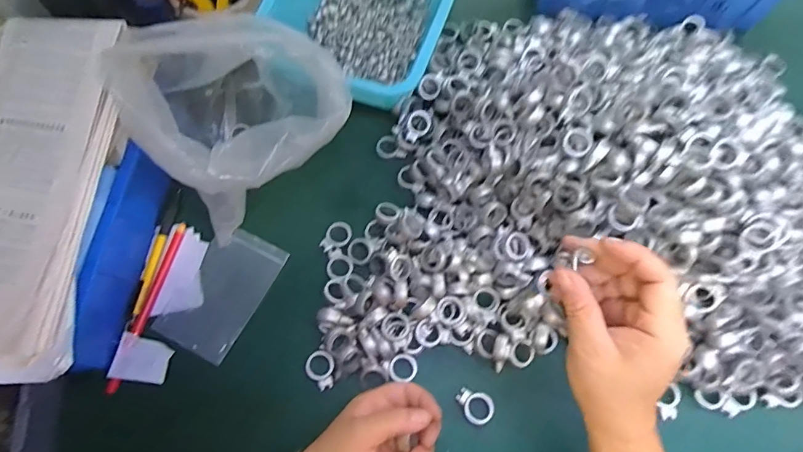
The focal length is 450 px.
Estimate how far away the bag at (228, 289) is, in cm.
46.1
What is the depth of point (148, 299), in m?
0.448
